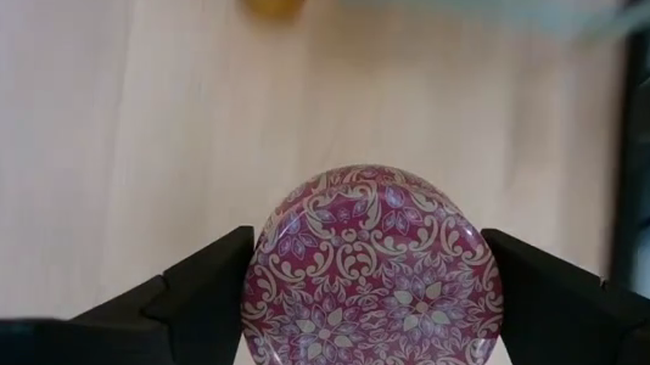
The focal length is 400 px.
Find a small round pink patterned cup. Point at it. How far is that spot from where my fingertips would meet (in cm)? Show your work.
Where the fingertips would meet: pixel (366, 245), depth ≈ 11.0 cm
Small round pink patterned cup: pixel (373, 296), depth ≈ 8.8 cm
Ahead = object depth - fingertip depth = 8.8 - 11.0 = -2.2 cm
Right of the fingertips ≈ 0.0 cm
Down from the fingertips ≈ 0.8 cm
Distance = sqrt(ahead^2 + right^2 + down^2) = sqrt((-2.2)^2 + 0.0^2 + 0.8^2) = 2.3 cm
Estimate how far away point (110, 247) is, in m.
0.198
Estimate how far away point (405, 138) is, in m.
0.242
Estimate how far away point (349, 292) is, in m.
0.088
